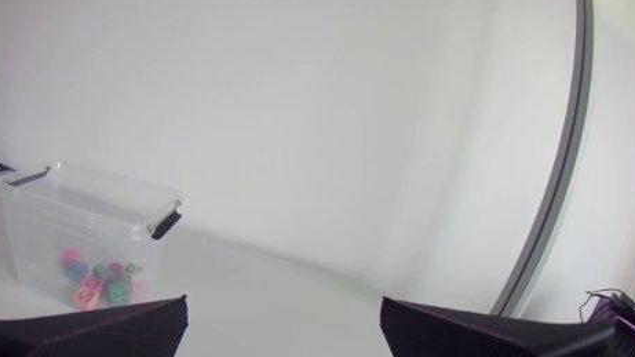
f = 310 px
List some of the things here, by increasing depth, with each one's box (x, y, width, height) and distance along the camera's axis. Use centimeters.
small colorful toy: [63, 261, 25, 22], 36.2 cm
small colorful toy: [107, 281, 22, 25], 37.4 cm
small colorful toy: [73, 285, 28, 25], 38.1 cm
small colorful toy: [129, 280, 18, 23], 41.1 cm

